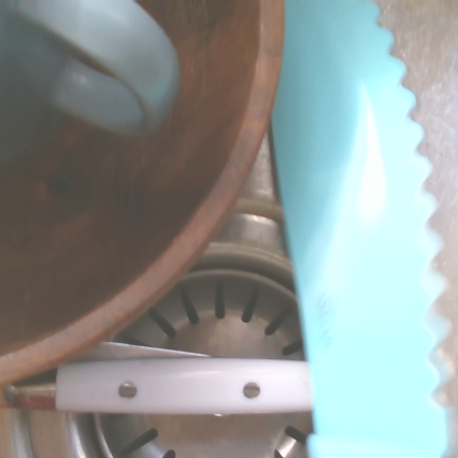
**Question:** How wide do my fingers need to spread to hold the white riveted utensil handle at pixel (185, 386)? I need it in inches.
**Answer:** 0.6in

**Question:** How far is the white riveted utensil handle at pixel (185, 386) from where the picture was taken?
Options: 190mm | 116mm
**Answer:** 190mm

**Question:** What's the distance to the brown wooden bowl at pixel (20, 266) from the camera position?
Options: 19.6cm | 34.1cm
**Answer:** 19.6cm

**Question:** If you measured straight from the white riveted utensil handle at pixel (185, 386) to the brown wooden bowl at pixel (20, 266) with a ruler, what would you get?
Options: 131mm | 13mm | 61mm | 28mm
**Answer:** 61mm

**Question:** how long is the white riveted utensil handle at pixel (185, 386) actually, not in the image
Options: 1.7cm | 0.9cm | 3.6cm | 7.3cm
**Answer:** 7.3cm

